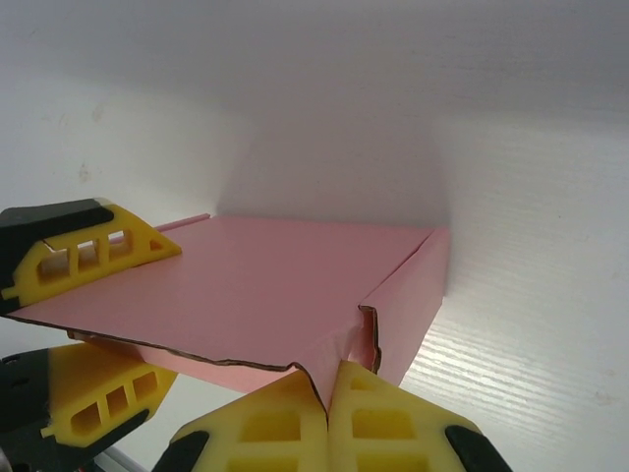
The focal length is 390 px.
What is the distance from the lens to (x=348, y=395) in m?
0.076

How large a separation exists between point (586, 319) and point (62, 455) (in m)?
0.215

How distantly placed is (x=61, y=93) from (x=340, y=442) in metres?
0.352

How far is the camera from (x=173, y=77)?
0.248m

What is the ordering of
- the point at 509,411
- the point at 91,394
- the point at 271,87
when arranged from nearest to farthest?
the point at 91,394, the point at 509,411, the point at 271,87

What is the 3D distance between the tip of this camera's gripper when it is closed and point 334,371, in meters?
0.010

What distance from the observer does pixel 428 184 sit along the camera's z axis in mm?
188

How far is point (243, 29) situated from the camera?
0.715ft

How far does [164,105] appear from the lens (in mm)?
256

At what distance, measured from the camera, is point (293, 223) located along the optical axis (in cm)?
21.6

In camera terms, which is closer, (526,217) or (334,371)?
(334,371)

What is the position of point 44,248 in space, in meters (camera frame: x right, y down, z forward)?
(-0.089, 0.004, 0.124)

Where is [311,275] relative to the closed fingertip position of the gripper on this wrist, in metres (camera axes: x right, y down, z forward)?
(-0.003, -0.022, 0.035)

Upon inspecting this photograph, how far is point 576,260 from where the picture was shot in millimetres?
165

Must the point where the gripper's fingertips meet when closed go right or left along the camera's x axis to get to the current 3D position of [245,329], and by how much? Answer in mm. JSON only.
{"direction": "left", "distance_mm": 18}

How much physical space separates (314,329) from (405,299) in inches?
1.82

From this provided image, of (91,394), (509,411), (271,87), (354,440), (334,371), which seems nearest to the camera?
(354,440)

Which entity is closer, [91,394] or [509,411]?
[91,394]

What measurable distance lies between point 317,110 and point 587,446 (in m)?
0.210

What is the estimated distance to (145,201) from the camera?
28.2 centimetres

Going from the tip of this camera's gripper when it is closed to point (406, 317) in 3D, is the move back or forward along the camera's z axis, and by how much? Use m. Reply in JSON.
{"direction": "forward", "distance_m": 0.037}

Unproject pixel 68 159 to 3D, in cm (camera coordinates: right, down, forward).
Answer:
(-20.7, -6.3, 31.6)

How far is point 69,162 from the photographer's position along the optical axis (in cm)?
31.6

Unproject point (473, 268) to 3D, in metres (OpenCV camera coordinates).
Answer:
(0.076, 0.016, 0.186)

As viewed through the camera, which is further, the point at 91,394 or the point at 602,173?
the point at 602,173

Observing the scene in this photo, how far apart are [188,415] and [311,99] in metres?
0.264

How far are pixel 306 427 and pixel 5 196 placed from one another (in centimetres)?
44.3
